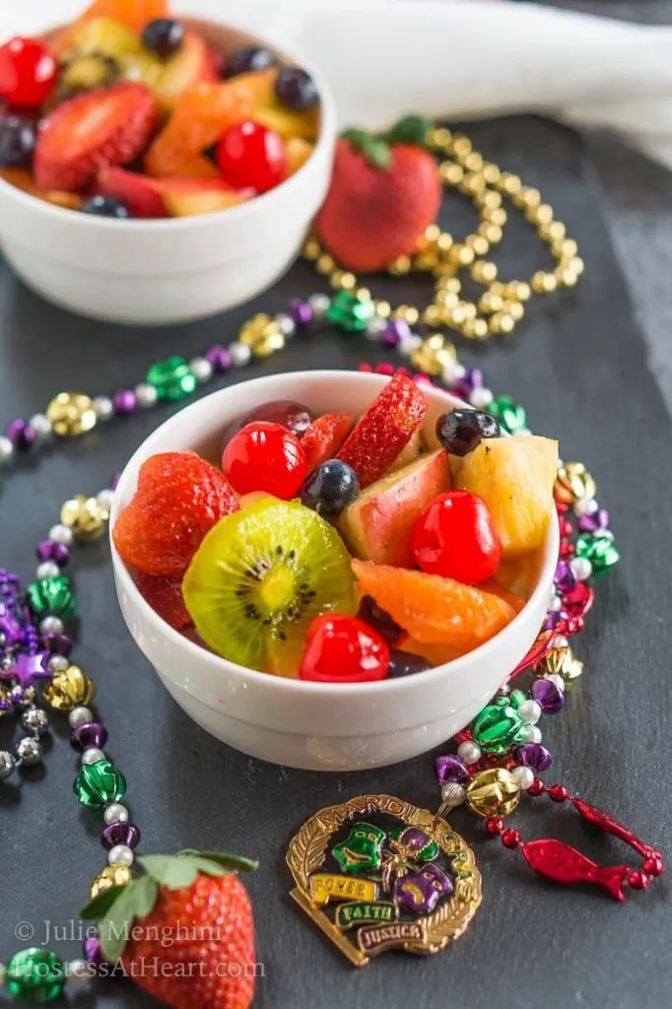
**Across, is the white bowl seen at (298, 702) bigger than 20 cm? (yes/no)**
No

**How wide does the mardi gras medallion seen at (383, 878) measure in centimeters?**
4.9 cm

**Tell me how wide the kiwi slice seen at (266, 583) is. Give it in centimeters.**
4.1 cm

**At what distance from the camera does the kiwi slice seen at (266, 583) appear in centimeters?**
43.8 cm

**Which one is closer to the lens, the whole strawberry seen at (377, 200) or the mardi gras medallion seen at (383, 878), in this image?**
The mardi gras medallion

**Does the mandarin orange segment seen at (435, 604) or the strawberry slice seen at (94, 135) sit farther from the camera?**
The strawberry slice

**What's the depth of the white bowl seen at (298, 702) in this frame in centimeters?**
42.8 cm

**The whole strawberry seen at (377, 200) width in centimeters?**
3.8 cm

